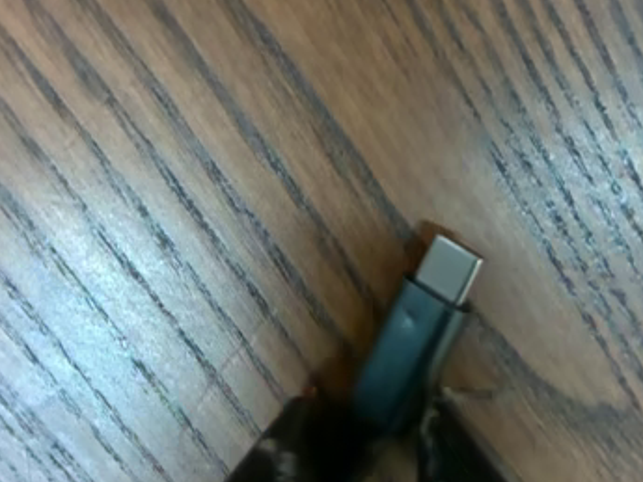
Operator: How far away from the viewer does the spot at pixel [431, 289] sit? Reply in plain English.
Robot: Around 8.6 centimetres.
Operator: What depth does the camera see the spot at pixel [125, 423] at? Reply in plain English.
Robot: Looks like 10.1 centimetres.
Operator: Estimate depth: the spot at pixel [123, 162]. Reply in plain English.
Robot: Maybe 8.8 centimetres.
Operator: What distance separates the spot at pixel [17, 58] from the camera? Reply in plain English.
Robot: Estimated at 8.6 centimetres.
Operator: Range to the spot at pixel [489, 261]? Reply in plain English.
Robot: 8.7 centimetres.
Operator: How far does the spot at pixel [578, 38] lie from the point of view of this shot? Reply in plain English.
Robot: 7.7 centimetres.
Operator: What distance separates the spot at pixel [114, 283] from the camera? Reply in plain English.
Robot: Roughly 9.4 centimetres from the viewpoint.
